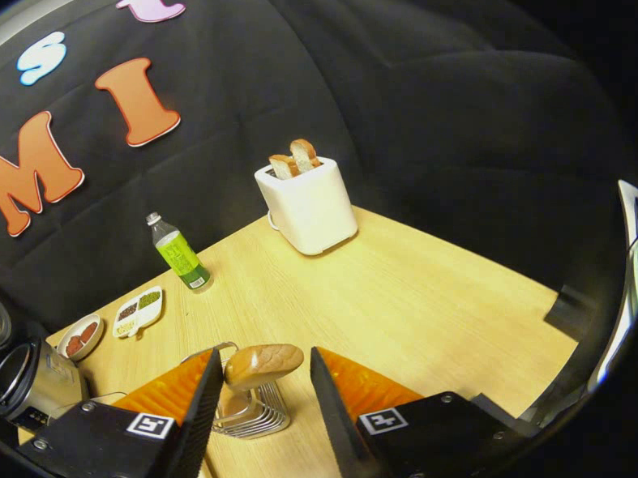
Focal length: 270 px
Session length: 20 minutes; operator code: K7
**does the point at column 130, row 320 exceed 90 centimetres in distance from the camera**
no

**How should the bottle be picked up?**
Grip it gently around the middle and keep it upright.

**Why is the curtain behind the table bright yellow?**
The curtain behind the table is actually black, not yellow.

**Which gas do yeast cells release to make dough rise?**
Carbon dioxide.

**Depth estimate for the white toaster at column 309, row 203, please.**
42.1 centimetres

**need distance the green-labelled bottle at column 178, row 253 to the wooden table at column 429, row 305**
45.4 centimetres

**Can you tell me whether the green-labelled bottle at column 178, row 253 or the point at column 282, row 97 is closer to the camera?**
the green-labelled bottle at column 178, row 253

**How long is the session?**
The session is 20 minutes long.

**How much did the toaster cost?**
Can't tell from the photo.

